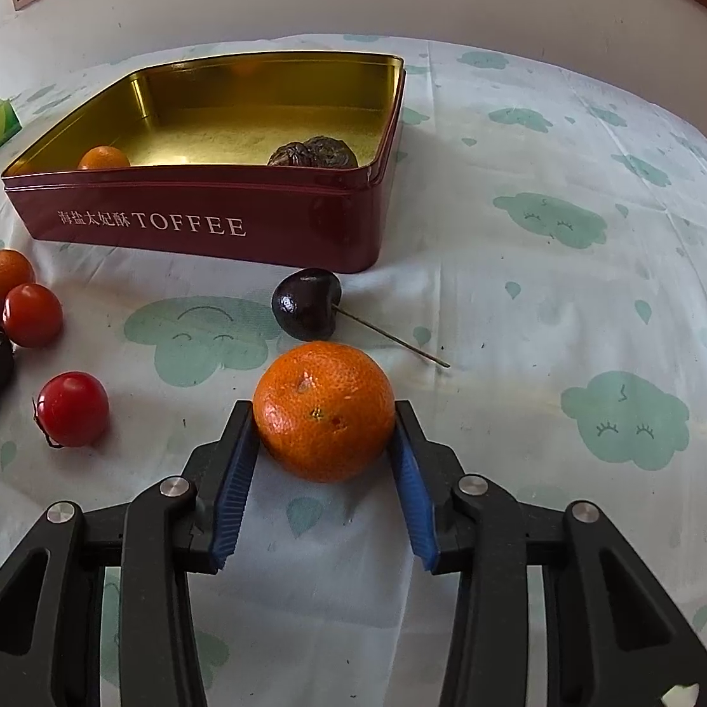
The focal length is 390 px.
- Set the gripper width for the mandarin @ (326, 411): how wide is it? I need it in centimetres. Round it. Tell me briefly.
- The estimated width of the mandarin @ (326, 411) is 4 cm.
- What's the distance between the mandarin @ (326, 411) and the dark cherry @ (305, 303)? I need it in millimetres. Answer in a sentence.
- Between the mandarin @ (326, 411) and the dark cherry @ (305, 303), the distance is 52 mm.
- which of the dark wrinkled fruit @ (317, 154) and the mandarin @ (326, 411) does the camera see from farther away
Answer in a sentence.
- Between the dark wrinkled fruit @ (317, 154) and the mandarin @ (326, 411), the more distant from the lens is the dark wrinkled fruit.
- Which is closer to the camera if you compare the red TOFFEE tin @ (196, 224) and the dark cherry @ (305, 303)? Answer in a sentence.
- Comparing the red TOFFEE tin @ (196, 224) and the dark cherry @ (305, 303), the smaller distance from the camera belongs to the dark cherry.
